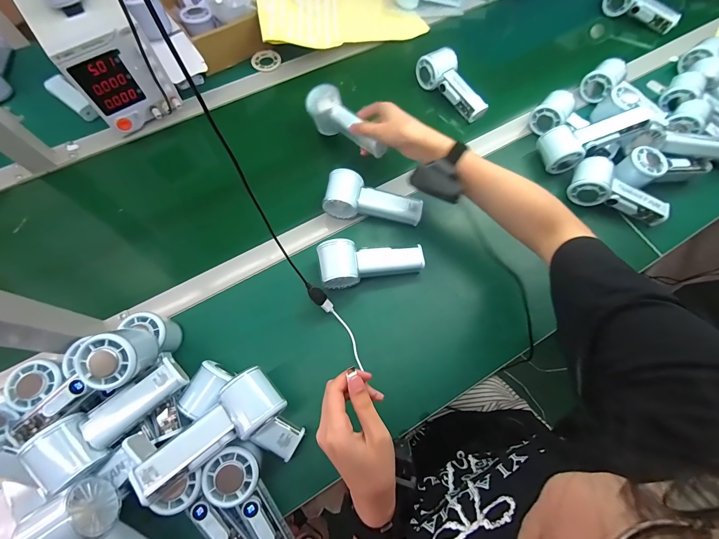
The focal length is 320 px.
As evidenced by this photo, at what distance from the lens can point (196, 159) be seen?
28.00 inches

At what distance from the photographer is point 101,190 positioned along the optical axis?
0.663 meters

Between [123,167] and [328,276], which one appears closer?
[328,276]

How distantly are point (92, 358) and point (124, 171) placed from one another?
0.483 metres

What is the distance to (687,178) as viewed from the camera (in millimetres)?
564

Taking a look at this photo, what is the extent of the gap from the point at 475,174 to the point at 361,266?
0.195m

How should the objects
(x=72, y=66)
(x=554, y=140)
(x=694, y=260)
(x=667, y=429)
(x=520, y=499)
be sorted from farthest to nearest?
(x=694, y=260)
(x=554, y=140)
(x=72, y=66)
(x=520, y=499)
(x=667, y=429)

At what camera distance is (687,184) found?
56.9cm

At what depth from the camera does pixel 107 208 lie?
0.694m

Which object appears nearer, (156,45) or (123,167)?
(156,45)

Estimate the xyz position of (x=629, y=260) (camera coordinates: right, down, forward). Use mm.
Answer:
(473, -16, 568)

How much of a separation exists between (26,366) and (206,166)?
497mm

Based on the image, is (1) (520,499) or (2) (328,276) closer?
(1) (520,499)

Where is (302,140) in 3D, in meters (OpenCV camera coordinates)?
(-0.148, -0.335, 0.836)

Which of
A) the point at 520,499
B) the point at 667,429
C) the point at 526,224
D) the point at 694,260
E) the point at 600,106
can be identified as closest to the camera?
the point at 667,429

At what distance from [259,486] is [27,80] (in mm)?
890

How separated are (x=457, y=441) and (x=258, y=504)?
300 mm

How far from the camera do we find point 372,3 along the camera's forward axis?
73.8 cm

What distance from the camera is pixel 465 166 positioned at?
431mm

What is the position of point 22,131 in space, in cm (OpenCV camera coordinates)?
(-52.7, -21.7, 50.6)

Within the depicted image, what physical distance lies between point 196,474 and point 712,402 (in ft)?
1.455

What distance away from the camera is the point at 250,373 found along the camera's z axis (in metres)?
0.367

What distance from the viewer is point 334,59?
2.157 feet
